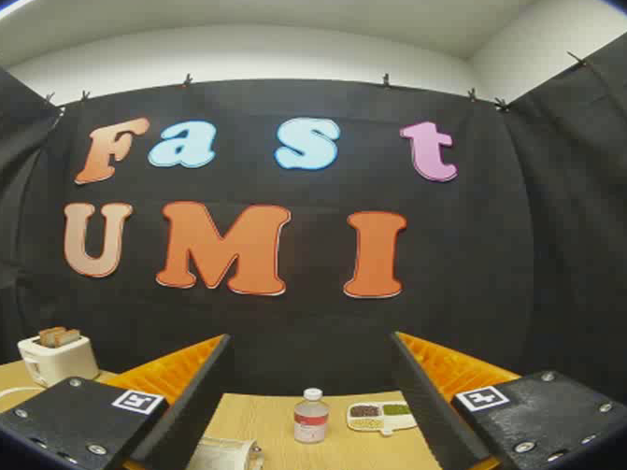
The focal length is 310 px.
What's the range from the camera to the small bottle located at x=310, y=416? Reply in plain English.
Measured from the camera, the small bottle located at x=310, y=416 is 42.1 centimeters away.
Between the toaster located at x=58, y=357 and the spot at pixel x=549, y=179, what's closest to the camera? Reply in plain English.
In the comparison between the toaster located at x=58, y=357 and the spot at pixel x=549, y=179, the closer to the camera is the toaster located at x=58, y=357.
Between the spot at pixel x=235, y=216 and the worktop located at x=266, y=436, which is further from where the shot was taken? Reply in plain English.
Between the worktop located at x=266, y=436 and the spot at pixel x=235, y=216, the more distant from the lens is the spot at pixel x=235, y=216.
